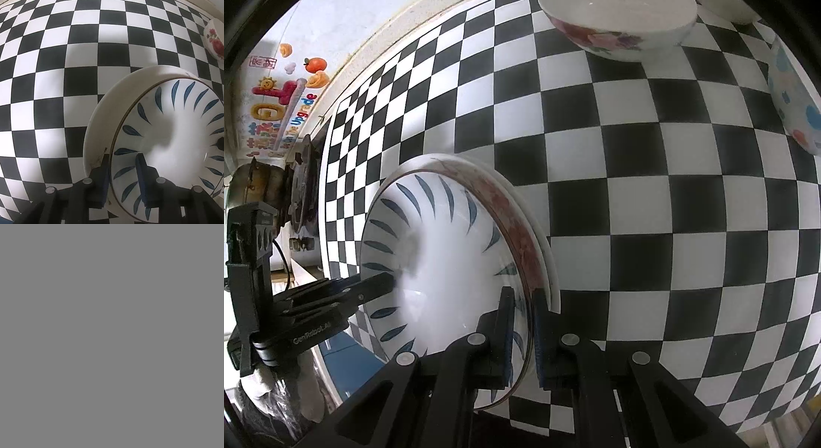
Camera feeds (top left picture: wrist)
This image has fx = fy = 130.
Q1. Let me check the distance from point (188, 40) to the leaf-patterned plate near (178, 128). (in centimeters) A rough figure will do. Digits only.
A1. 20

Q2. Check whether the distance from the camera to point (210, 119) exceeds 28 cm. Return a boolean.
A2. False

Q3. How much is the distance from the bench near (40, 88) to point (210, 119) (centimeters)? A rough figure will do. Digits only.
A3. 28

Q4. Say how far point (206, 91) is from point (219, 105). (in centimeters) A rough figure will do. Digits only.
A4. 4

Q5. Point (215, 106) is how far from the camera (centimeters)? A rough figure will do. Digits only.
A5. 15

